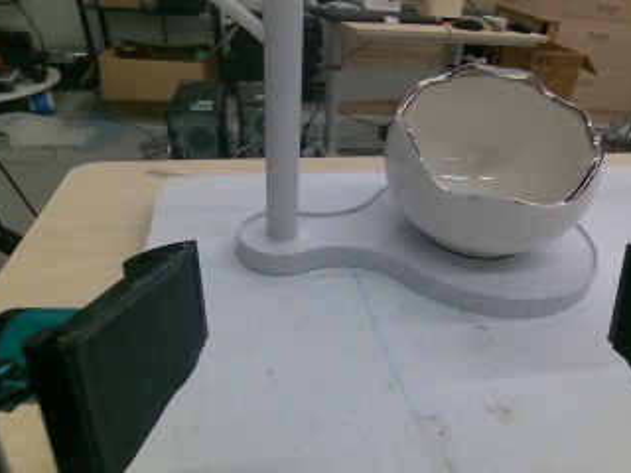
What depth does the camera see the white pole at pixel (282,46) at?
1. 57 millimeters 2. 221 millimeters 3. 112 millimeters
2
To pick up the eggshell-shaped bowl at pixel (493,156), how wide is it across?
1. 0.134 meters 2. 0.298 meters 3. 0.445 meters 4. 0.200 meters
1
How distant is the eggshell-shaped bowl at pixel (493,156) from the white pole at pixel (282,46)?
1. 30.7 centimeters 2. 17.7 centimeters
2
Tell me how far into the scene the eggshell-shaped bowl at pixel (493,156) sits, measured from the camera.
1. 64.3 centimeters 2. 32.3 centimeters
2
